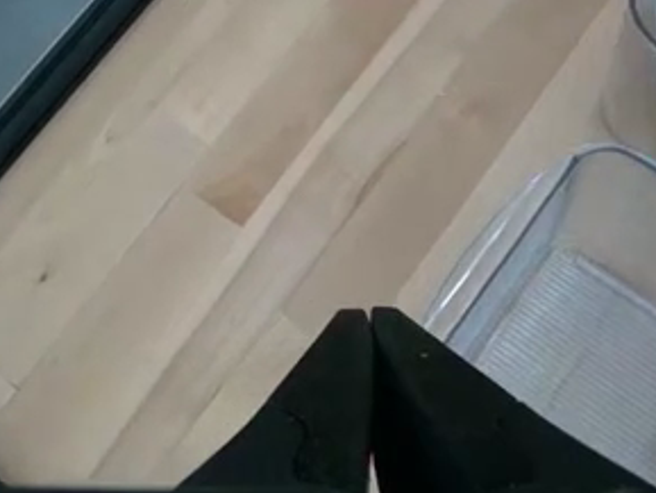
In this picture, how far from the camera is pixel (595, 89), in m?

Roughly 0.419 m.

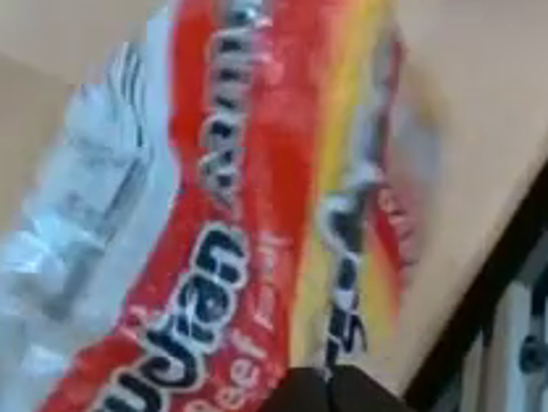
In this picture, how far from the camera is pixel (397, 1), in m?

Roughly 0.212 m.

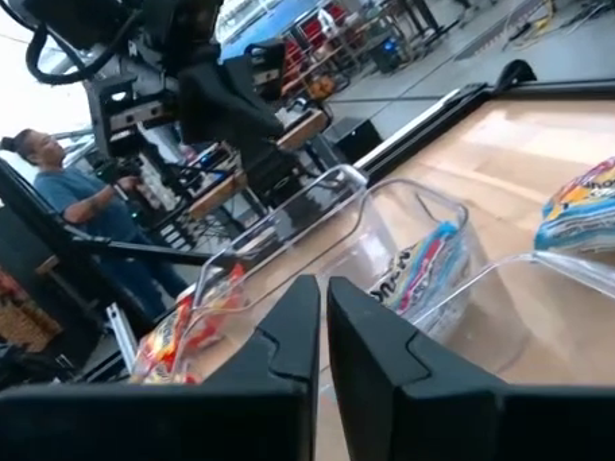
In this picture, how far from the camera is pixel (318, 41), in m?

Roughly 4.353 m.

